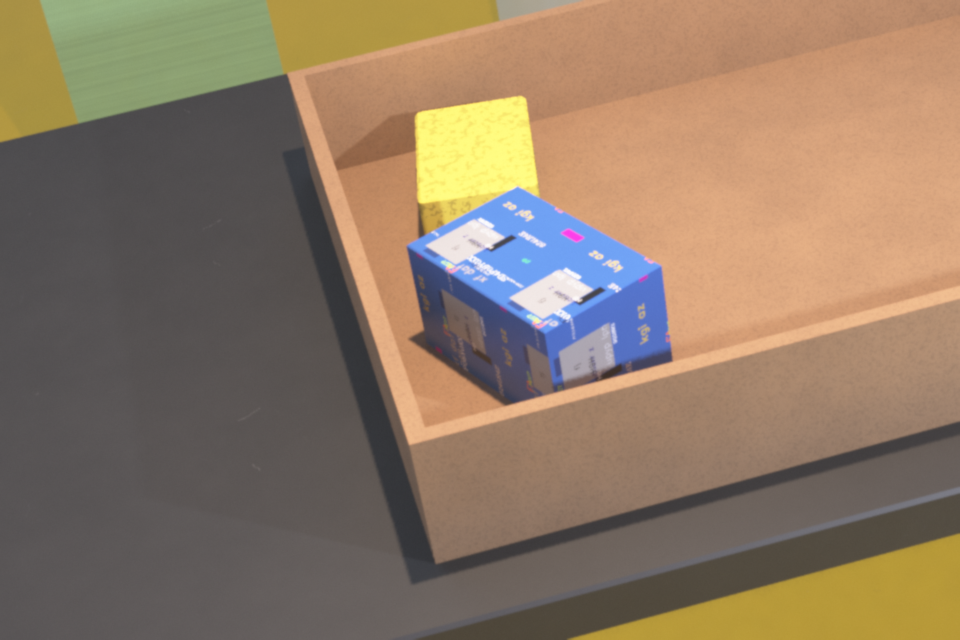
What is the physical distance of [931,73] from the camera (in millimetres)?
1232

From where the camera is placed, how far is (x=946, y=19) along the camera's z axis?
4.224 ft

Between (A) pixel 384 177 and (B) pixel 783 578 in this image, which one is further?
(A) pixel 384 177

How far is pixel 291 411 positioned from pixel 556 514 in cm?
18.8

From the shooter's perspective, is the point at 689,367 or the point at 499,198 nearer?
the point at 689,367

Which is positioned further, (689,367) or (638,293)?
(638,293)

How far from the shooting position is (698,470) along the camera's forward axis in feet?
3.066

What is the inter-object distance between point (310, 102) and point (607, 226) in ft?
0.651

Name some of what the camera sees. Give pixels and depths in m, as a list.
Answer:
- box (538, 299): 0.974 m

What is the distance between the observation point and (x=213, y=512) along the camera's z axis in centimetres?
98.7

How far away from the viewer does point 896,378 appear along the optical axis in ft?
3.055

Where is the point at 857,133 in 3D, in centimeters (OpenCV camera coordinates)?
(23.4, -11.5, 118.6)

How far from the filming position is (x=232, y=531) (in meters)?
0.972

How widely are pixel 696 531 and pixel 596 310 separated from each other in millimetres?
125

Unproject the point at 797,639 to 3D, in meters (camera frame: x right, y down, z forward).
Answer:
(0.307, 0.309, 1.853)

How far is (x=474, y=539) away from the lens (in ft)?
3.038

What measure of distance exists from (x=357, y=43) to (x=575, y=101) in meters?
1.826

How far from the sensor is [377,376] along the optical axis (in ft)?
3.411
